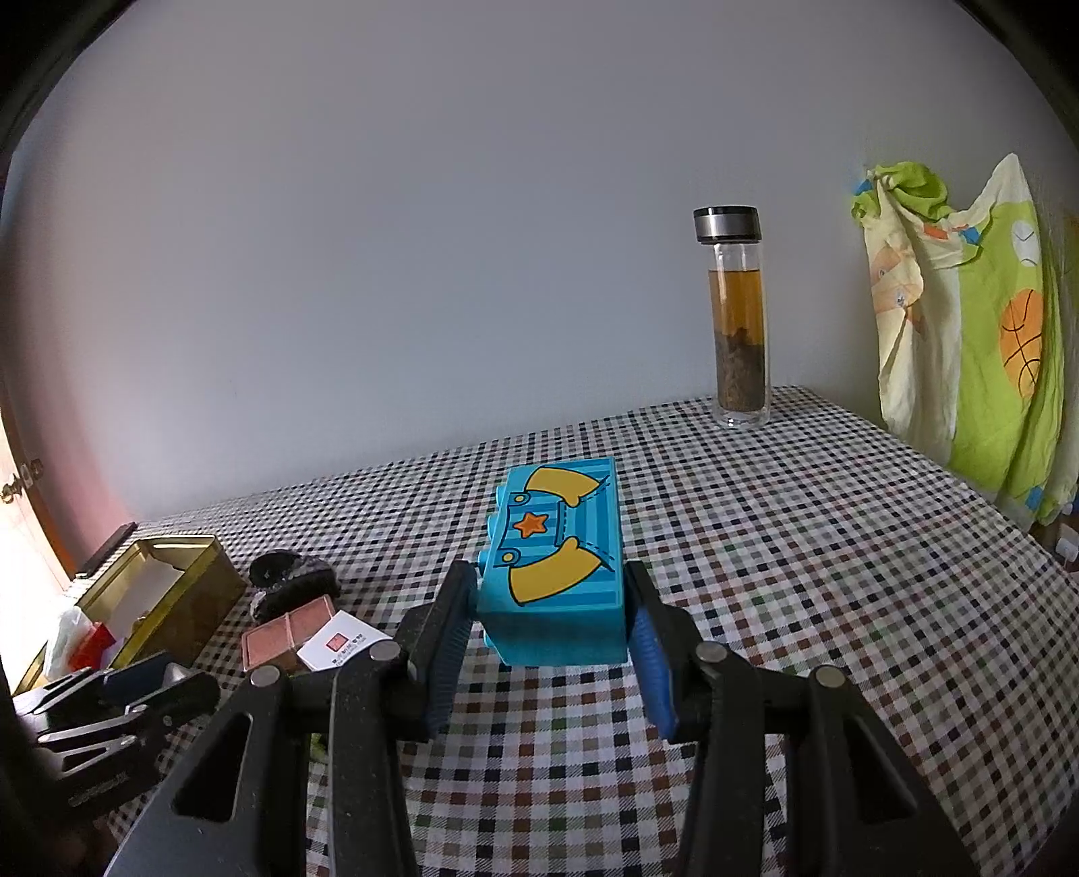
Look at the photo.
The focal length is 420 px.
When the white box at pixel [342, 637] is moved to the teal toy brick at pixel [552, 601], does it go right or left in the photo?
Right

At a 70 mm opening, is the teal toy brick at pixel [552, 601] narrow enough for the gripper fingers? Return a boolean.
True

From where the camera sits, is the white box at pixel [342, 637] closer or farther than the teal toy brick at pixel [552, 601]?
Farther

